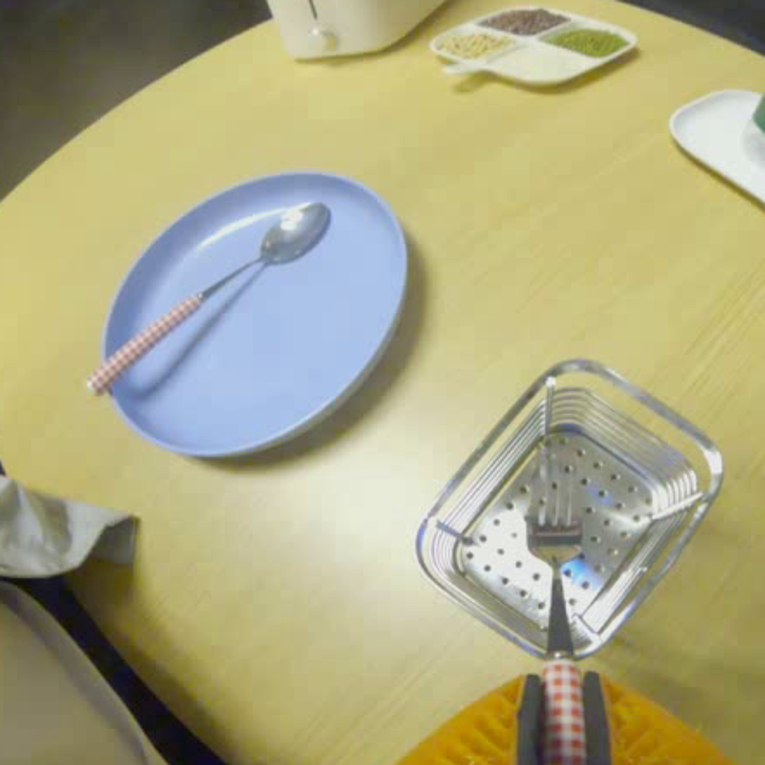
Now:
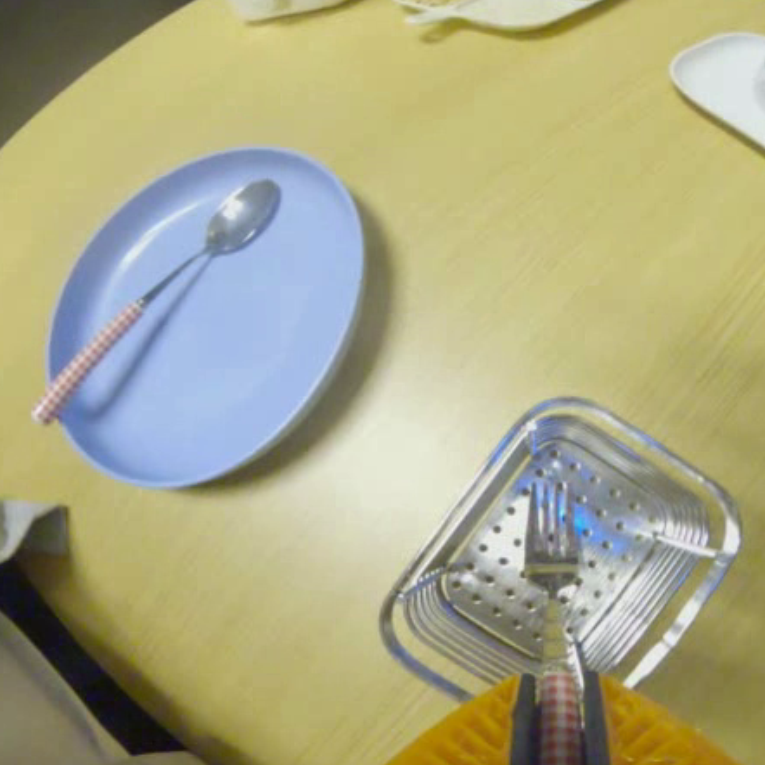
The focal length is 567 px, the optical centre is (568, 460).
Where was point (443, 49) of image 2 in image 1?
[474, 99]
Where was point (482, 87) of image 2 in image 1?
[509, 136]
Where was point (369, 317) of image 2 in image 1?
[406, 323]
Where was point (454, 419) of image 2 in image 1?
[474, 413]
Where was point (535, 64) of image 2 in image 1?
[554, 116]
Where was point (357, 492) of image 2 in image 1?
[382, 473]
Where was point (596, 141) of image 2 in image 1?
[605, 186]
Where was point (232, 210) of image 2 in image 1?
[291, 223]
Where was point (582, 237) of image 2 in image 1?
[591, 266]
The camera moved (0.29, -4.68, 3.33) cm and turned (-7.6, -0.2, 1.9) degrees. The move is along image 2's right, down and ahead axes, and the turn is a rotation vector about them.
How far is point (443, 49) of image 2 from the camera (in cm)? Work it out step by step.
In image 1: (474, 99)
Lens distortion: too large to triangulate
Depth by eye: about 28.8 cm
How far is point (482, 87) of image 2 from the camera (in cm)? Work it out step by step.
In image 1: (509, 136)
Lens distortion: too large to triangulate
Depth by eye: about 28.7 cm
